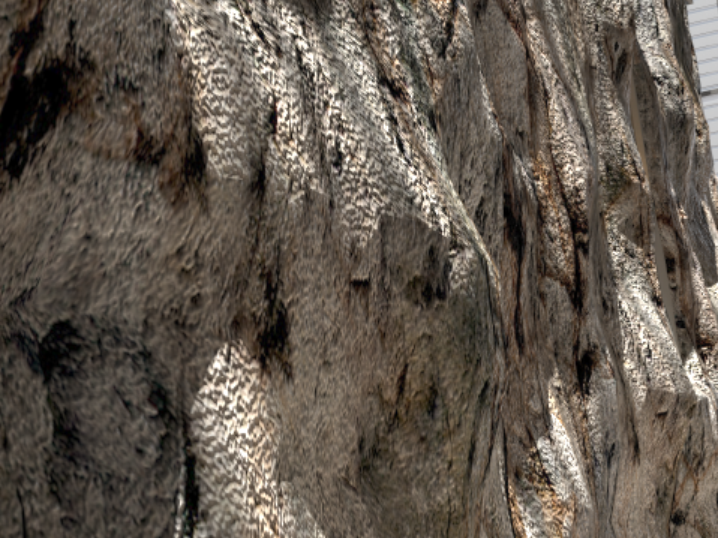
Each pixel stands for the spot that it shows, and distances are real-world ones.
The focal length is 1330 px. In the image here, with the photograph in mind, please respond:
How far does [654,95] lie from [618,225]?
2.79m

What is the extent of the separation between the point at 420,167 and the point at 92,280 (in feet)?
4.64

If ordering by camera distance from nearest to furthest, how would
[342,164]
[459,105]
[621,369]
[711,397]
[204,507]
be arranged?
[204,507] → [342,164] → [459,105] → [621,369] → [711,397]

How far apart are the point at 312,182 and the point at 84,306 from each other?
2.44ft

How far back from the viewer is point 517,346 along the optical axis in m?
5.09

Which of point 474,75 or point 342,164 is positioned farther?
point 474,75

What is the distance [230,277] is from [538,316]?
2.93 m

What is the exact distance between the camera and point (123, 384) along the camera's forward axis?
2581 mm

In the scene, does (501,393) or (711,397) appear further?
(711,397)

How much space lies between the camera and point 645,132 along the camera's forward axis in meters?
9.64

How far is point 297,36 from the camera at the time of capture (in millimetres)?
3473

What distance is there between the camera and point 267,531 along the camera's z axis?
2.74 meters

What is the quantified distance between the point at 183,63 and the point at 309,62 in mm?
711

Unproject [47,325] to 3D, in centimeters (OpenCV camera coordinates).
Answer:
(-57, 10, 253)

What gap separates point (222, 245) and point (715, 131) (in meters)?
15.2

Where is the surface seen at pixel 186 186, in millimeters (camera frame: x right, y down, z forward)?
(-348, -169, 2746)

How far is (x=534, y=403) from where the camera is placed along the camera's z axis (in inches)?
202

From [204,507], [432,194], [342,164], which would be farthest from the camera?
[432,194]

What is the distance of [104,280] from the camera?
2614 mm

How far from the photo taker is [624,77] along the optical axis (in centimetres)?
784

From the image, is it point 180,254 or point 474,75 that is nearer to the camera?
point 180,254

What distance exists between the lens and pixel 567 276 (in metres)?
5.89

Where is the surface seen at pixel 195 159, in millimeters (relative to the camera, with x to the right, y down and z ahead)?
(-335, -227, 2782)
